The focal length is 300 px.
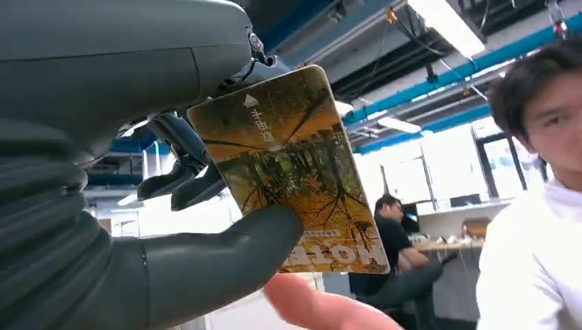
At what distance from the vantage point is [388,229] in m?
1.692

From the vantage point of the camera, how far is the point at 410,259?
5.302ft

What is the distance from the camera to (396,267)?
5.401 ft
